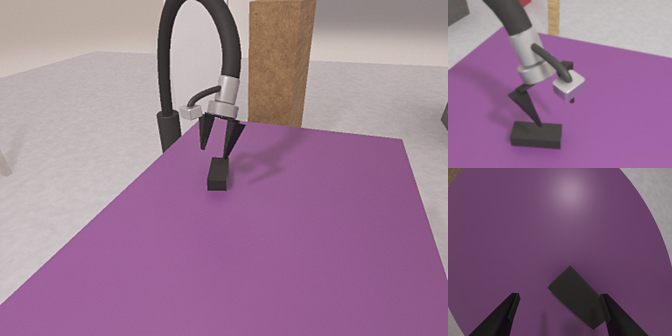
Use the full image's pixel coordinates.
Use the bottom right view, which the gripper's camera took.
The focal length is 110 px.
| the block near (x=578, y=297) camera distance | 17.0 centimetres |
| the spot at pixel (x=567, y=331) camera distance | 20.4 centimetres |
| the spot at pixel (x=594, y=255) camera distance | 19.9 centimetres |
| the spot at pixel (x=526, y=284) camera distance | 21.4 centimetres |
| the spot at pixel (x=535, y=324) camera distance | 21.2 centimetres |
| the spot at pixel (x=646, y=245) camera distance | 18.5 centimetres |
